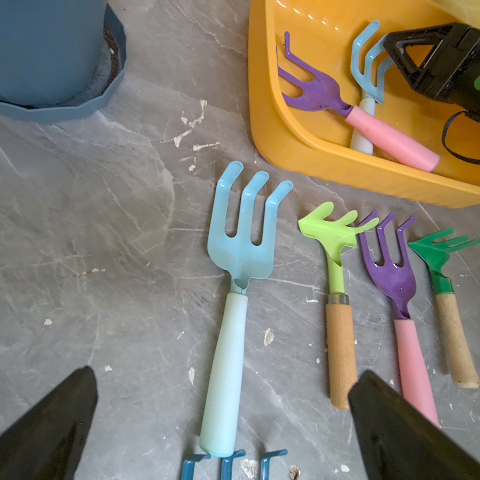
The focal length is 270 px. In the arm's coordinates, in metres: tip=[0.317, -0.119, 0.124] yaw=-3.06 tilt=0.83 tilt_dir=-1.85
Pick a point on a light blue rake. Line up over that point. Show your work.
Light blue rake: pixel (241, 245)
Where the gripper would land: (162, 350)
Offset right in the picture ≈ 0.064 m
Offset up in the picture ≈ 0.080 m
Picture right, in the arm's axes = (cos(yaw), sin(yaw)) = (cos(-3.06), sin(-3.06)) = (-0.997, -0.082)
Picture up, in the arm's axes = (-sin(yaw), cos(yaw)) = (0.082, -0.997)
Move = offset right · picture right + offset up · picture up = 0.064 · (-0.997, -0.082) + 0.080 · (0.082, -0.997) = (-0.057, -0.085) m
New position = tip + move = (0.317, -0.119) + (-0.057, -0.085) = (0.260, -0.204) m
Length of the move = √((-0.057)² + (-0.085)²) = 0.102 m
Lined up before the move (within 0.02 m)? 0.102 ≥ 0.02, so no
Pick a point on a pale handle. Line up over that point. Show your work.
Pale handle: pixel (369, 70)
Where the gripper would land: (162, 350)
Offset right in the picture ≈ 0.231 m
Offset up in the picture ≈ 0.298 m
Picture right, in the arm's axes = (cos(yaw), sin(yaw)) = (cos(-3.06), sin(-3.06)) = (-0.997, -0.082)
Picture up, in the arm's axes = (-sin(yaw), cos(yaw)) = (0.082, -0.997)
Move = offset right · picture right + offset up · picture up = 0.231 · (-0.997, -0.082) + 0.298 · (0.082, -0.997) = (-0.206, -0.316) m
New position = tip + move = (0.317, -0.119) + (-0.206, -0.316) = (0.111, -0.435) m
Length of the move = √((-0.206)² + (-0.316)²) = 0.377 m
Lined up before the move (within 0.02 m)? 0.377 ≥ 0.02, so no
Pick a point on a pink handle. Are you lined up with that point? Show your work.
Pink handle: pixel (393, 139)
Where the gripper would land: (162, 350)
Offset right in the picture ≈ 0.222 m
Offset up in the picture ≈ 0.192 m
Picture right, in the arm's axes = (cos(yaw), sin(yaw)) = (cos(-3.06), sin(-3.06)) = (-0.997, -0.082)
Picture up, in the arm's axes = (-sin(yaw), cos(yaw)) = (0.082, -0.997)
Move = offset right · picture right + offset up · picture up = 0.222 · (-0.997, -0.082) + 0.192 · (0.082, -0.997) = (-0.206, -0.210) m
New position = tip + move = (0.317, -0.119) + (-0.206, -0.210) = (0.111, -0.329) m
Length of the move = √((-0.206)² + (-0.210)²) = 0.294 m
Lined up (within 0.02 m)? 0.294 ≥ 0.02, so no
